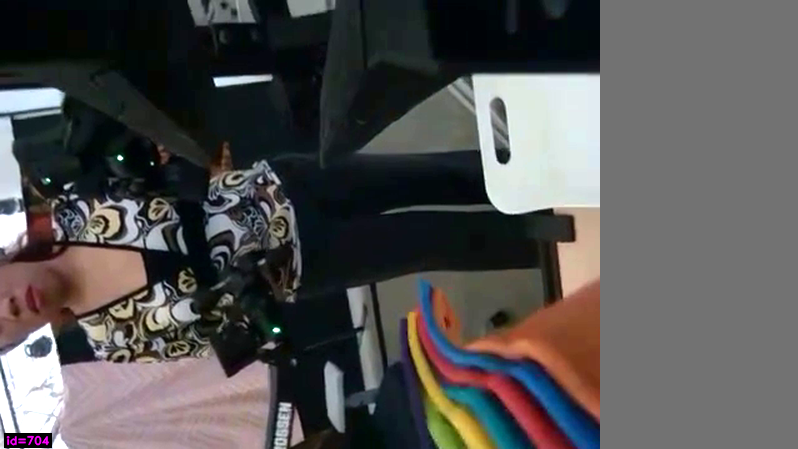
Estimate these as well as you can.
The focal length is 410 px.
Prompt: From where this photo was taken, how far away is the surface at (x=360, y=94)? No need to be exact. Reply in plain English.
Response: About 6 cm from the camera.

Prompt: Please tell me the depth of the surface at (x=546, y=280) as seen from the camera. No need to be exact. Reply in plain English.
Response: Its depth is about 41 cm.

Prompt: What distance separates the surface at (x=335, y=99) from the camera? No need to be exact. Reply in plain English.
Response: I'd say 8 cm.

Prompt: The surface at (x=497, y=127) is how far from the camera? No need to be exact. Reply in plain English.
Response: Looks like 35 cm.

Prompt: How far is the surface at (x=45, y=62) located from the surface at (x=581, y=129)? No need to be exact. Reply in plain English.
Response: Roughly 33 cm.

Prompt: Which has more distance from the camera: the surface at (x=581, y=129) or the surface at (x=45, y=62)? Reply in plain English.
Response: The surface at (x=581, y=129) is further.

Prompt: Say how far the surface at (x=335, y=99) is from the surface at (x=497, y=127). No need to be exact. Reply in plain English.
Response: Around 32 cm.

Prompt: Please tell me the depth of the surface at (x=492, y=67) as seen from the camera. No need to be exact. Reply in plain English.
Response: The depth is 3 cm.

